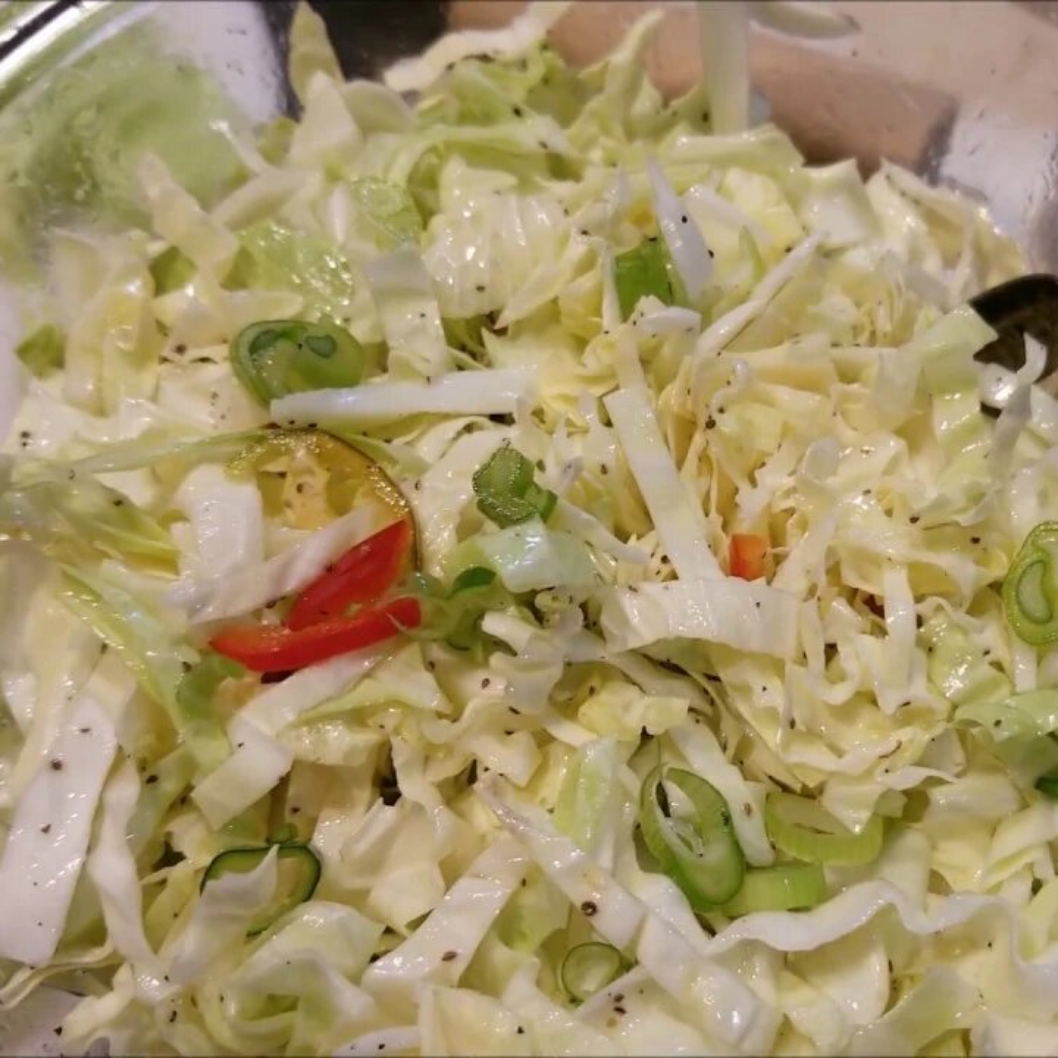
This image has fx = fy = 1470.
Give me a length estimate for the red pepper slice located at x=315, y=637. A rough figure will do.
Approximately 1 inch.
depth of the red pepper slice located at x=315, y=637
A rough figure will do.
Approximately 7 inches.
